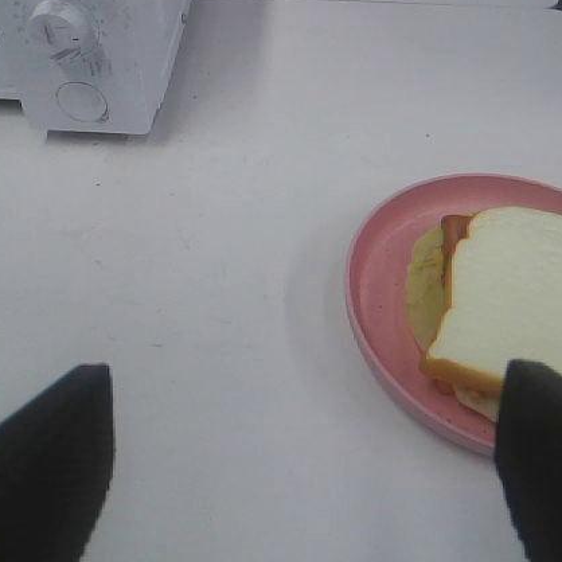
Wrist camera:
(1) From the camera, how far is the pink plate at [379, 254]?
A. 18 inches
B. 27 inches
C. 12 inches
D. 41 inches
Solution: A
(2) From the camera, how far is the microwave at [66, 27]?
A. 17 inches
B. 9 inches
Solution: A
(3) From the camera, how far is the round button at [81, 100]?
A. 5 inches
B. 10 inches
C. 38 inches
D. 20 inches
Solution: D
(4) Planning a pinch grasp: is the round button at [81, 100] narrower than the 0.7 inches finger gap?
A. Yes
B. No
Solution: B
